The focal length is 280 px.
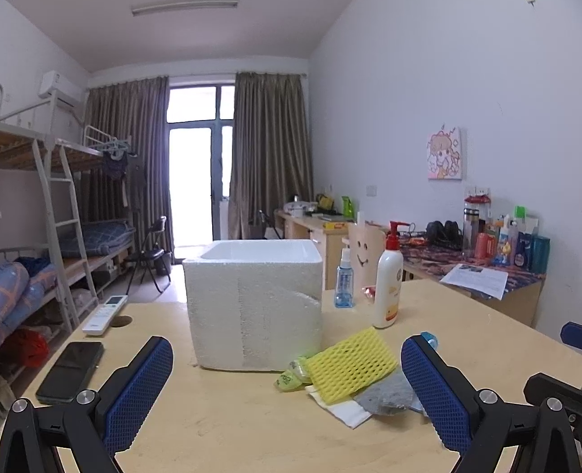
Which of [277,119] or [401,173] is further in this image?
[277,119]

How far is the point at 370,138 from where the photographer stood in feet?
7.253

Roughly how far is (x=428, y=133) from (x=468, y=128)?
0.344 m

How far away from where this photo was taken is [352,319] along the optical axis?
519 mm

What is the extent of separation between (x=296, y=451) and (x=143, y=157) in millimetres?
3832

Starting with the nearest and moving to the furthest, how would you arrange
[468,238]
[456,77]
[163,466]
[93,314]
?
[163,466] → [93,314] → [468,238] → [456,77]

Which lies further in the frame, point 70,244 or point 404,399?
point 70,244

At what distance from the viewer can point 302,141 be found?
3731 mm

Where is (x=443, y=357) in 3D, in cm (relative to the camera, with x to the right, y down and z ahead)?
(24.5, 18.8, 36.3)

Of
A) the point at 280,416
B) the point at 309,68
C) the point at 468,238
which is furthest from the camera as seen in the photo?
the point at 309,68

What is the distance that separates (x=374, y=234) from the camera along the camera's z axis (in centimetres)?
110.0

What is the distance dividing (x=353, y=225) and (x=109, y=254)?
2497 mm

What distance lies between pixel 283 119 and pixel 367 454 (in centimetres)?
391.0

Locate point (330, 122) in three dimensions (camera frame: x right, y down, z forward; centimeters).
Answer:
(46.9, -133.6, 304.0)

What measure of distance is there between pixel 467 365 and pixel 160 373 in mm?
430

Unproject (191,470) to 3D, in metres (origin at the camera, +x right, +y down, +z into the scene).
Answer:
(-0.093, 0.217, 0.177)

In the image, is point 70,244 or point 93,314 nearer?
point 93,314

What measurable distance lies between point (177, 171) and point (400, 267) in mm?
3706

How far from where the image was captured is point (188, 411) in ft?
0.864

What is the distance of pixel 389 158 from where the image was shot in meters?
1.967

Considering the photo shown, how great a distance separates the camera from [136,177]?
310.5cm

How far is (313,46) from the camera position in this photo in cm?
321.3

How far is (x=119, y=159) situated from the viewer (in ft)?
7.859
